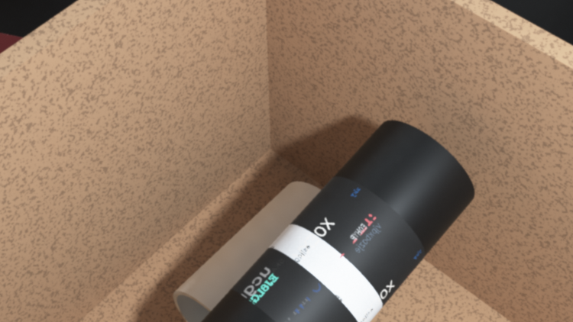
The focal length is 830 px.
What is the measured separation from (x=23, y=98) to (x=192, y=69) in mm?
115

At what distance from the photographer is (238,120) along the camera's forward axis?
20.97 inches

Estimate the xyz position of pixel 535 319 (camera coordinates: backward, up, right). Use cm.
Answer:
(-49.6, -9.5, 14.8)

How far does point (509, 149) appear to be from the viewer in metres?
0.412

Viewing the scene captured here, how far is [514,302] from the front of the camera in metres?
0.500

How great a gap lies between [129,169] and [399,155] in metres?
0.158

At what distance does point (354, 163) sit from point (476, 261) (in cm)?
13.9

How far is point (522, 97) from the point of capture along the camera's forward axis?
38.1cm

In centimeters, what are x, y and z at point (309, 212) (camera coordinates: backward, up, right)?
(-39.5, -2.5, 1.1)

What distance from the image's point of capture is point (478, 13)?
1.209 feet

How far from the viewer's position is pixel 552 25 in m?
1.712

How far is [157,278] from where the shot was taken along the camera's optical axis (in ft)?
1.754

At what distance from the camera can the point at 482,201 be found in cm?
45.6

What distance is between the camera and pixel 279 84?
52.7 centimetres

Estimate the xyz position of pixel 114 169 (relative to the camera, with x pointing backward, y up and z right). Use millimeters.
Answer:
(-453, -5, -94)

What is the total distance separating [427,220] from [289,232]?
65 mm
